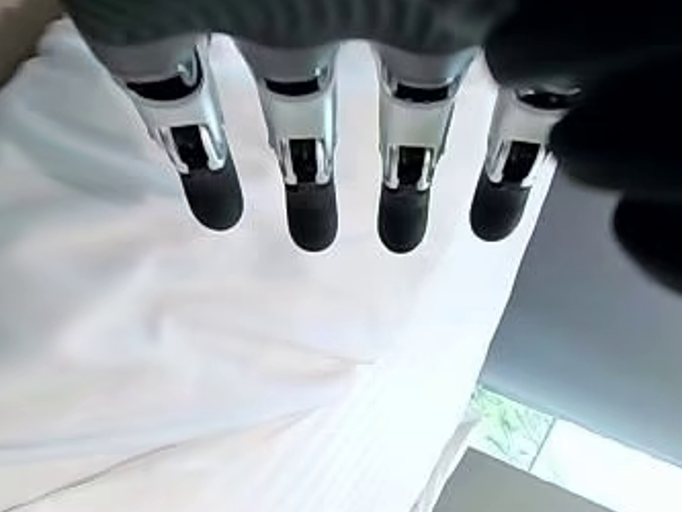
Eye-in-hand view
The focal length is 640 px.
In the depth comparison of pixel (322, 84) and pixel (539, 76), the closer one is pixel (539, 76).
The camera sees pixel (515, 177) at a depth of 0.159 m.
The depth offset of pixel (308, 66) relative to pixel (498, 11) is 0.056 m.
